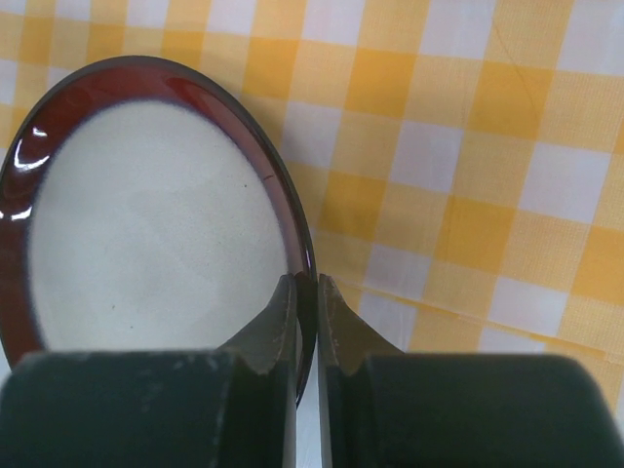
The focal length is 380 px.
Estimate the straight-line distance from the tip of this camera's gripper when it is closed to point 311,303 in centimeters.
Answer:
1.2

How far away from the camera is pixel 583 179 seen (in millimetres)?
140

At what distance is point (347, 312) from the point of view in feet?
0.340

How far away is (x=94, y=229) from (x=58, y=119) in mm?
60

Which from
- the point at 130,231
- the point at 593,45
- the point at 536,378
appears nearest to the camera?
the point at 536,378

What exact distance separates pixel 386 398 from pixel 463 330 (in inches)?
5.38

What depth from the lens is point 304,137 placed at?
17.2 cm

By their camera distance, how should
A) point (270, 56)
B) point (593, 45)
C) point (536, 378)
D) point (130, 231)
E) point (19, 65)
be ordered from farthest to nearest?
point (19, 65)
point (130, 231)
point (270, 56)
point (593, 45)
point (536, 378)

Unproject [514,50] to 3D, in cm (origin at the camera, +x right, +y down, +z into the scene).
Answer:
(7.7, -7.0, 14.6)

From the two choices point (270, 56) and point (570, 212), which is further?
point (270, 56)

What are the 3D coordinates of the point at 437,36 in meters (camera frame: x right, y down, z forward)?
(0.050, -0.079, 0.154)

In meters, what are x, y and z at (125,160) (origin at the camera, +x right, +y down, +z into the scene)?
(-0.097, -0.038, 0.197)

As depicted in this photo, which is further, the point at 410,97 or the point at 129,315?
the point at 129,315

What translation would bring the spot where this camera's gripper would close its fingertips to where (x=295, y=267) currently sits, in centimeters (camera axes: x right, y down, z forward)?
(-0.5, -0.4, 1.0)

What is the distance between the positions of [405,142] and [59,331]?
0.219 meters

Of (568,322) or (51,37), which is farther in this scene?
(51,37)

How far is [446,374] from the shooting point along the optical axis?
33mm

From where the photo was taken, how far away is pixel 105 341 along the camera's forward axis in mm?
212

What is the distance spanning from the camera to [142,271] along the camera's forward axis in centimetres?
19.9

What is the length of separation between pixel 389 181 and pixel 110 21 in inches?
6.83

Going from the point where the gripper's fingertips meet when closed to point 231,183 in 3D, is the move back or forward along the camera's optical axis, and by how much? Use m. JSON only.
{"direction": "forward", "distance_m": 0.026}

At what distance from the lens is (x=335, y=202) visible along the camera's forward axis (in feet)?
0.553

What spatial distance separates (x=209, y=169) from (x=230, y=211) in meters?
0.023

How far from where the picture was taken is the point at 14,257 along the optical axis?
8.81 inches

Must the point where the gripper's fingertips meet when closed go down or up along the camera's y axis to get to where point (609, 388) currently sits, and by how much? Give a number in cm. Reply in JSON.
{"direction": "down", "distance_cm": 4.0}

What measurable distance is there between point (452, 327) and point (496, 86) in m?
0.096

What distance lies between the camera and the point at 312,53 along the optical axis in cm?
17.0
